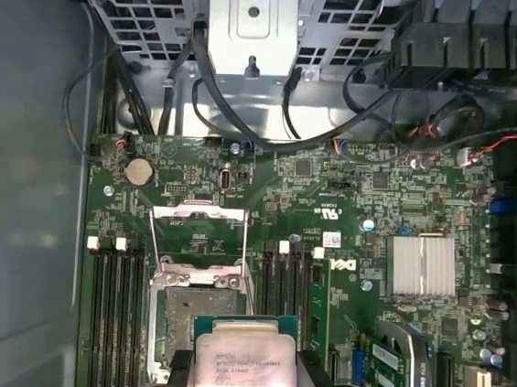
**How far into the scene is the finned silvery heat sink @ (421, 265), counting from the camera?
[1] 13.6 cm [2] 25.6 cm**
[2]

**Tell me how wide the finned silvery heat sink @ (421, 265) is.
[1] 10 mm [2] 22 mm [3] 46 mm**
[3]

